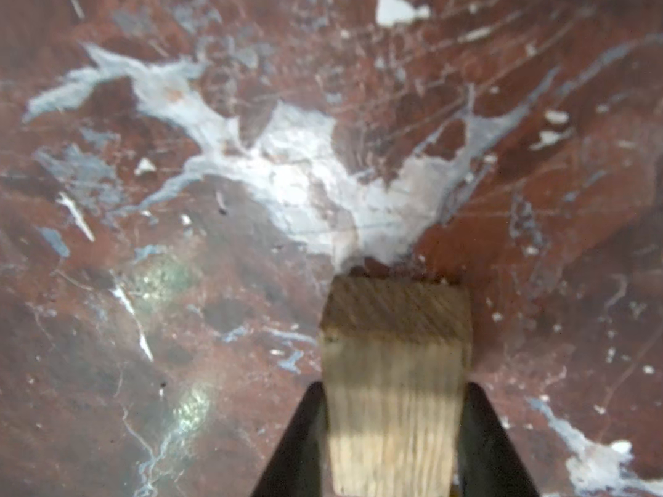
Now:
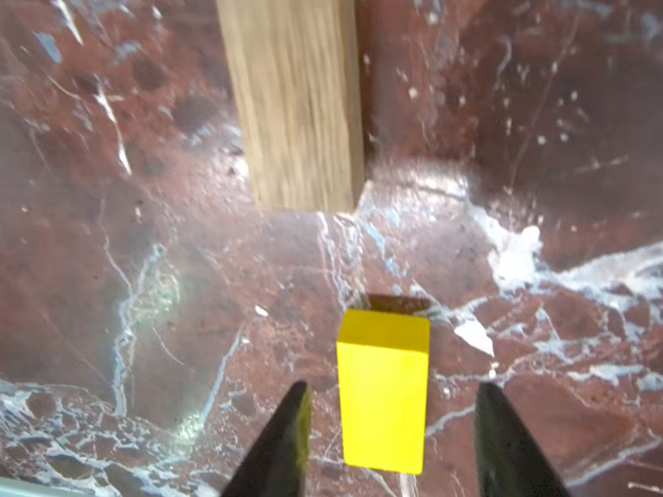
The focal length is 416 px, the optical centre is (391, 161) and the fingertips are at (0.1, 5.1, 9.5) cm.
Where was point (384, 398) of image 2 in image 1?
out of view
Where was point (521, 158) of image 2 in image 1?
[621, 383]
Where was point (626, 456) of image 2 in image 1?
out of view
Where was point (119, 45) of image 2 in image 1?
[139, 246]
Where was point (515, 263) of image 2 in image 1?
[597, 470]
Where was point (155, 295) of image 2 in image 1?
[180, 460]
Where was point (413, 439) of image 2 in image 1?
out of view
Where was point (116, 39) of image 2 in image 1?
[135, 240]
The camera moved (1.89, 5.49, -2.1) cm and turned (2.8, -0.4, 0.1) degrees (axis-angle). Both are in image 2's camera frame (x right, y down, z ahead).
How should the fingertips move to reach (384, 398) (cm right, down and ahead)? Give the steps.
In image 1: out of view, so can't triangulate
Depth by eye ~ 14.3 cm
Right of the camera ~ -0.2 cm
Down from the camera ~ 7.6 cm
From the fingertips = (right, down, depth) - fingertips = (-0.2, 7.6, 14.3) - (0.1, 5.1, 9.5) = (-0.3, 2.5, 4.8) cm
Would closing now pinch that exact spot? no
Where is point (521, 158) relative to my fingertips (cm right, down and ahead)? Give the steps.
In image 1: (621, 383)
Lens distortion: small
Without the rotation = (621, 383) rotated by (-2.8, 0.4, -0.1) degrees = (632, 410)
Disparity in y = 410 - 158 = 252 px
Pixels from centre = 410 - 161 = 249 px
Depth = (focal length * move down - pixels from centre * move ahead) / disparity = (416 * 5.49 - 249 * (-2.1)) / 252 = (2283.84 - (-522.9)) / 252 = 2806.74 / 252 = 11.1 cm
Right of the camera = (x - centre x) * depth / focal length = (521 - 391) * 11.1 / 416 = 3.5 cm
Down from the camera = (y - centre y) * depth / focal length = (158 - 161) * 11.1 / 416 = -0.1 cm
From the fingertips = (right, down, depth) - fingertips = (3.5, -0.1, 11.1) - (0.1, 5.1, 9.5) = (3.4, -5.2, 1.6) cm
Would closing now pinch that exact spot? no
